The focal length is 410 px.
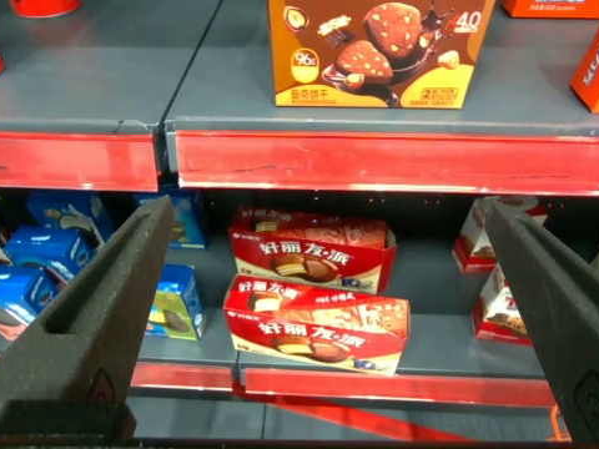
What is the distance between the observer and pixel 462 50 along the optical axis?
0.257 m

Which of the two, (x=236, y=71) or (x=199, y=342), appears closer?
(x=236, y=71)

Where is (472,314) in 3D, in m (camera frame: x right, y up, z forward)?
(0.256, -0.135, 0.593)

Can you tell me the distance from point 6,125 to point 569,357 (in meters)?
0.355

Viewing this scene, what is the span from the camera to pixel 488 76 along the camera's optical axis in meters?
0.309

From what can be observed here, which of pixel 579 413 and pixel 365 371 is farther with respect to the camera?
pixel 365 371

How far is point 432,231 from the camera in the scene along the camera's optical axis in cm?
69.2

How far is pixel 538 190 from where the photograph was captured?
28.7 centimetres

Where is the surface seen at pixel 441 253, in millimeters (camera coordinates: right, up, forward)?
(234, -49, 664)

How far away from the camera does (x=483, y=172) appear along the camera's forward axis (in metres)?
0.283

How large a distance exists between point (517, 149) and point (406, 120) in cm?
7.9

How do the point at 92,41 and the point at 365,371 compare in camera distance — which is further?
the point at 365,371

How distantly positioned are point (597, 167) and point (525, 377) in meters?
0.362

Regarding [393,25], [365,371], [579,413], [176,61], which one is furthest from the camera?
[365,371]

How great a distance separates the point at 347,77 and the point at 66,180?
0.215 m

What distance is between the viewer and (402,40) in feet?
0.824

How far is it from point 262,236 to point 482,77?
1.121 ft

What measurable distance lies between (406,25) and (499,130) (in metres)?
0.095

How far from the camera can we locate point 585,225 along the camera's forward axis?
65.2cm

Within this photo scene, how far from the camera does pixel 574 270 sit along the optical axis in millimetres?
92

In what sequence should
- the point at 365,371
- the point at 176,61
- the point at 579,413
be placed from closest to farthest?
the point at 579,413 → the point at 176,61 → the point at 365,371

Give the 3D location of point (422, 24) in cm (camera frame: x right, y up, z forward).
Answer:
(7.5, 12.3, 24.5)

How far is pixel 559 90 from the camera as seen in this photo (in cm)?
29.6
